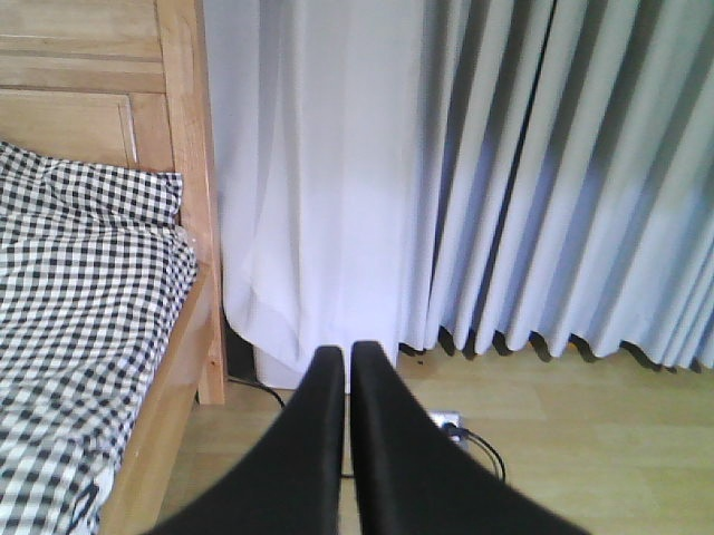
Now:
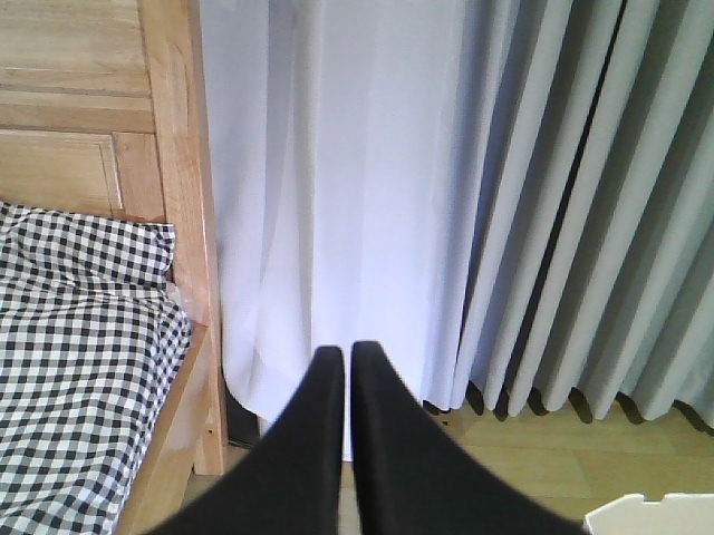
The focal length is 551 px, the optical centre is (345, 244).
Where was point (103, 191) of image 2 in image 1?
[120, 143]
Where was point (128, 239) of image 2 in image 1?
[143, 185]
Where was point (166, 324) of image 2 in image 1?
[177, 256]
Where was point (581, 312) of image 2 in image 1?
[536, 259]
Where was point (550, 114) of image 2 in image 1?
[504, 81]
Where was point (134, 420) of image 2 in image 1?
[157, 318]
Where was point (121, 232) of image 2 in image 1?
[136, 179]
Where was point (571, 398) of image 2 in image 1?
[531, 340]
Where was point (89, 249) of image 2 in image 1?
[110, 193]
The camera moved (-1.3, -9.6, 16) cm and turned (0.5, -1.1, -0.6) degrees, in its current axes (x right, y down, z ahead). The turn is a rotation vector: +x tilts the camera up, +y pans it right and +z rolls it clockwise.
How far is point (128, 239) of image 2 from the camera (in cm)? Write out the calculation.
Match in image 1: (143, 185)
Lens distortion: small
With the camera's turn undone = (143, 185) rotated by (-0.5, 1.1, 0.6) degrees = (156, 188)
Disparity in y = 188 - 239 = -51 px
Pixels from centre = 188 - 244 = -56 px
Depth = (focal length * move down - pixels from centre * move ahead) / disparity = (551 * (-9.6) - (-56) * 16) / (-51) = (-5289.6 - (-896)) / (-51) = -4393.6 / (-51) = 86.1 cm
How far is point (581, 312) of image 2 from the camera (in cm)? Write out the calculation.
Match in image 1: (536, 259)
Lens distortion: small
With the camera's turn undone = (536, 259) rotated by (-0.5, 1.1, 0.6) degrees = (548, 266)
Disparity in y = 266 - 312 = -46 px
Pixels from centre = 266 - 244 = 22 px
Depth = (focal length * move down - pixels from centre * move ahead) / disparity = (551 * (-9.6) - 22 * 16) / (-46) = (-5289.6 - 352) / (-46) = -5641.6 / (-46) = 122.6 cm
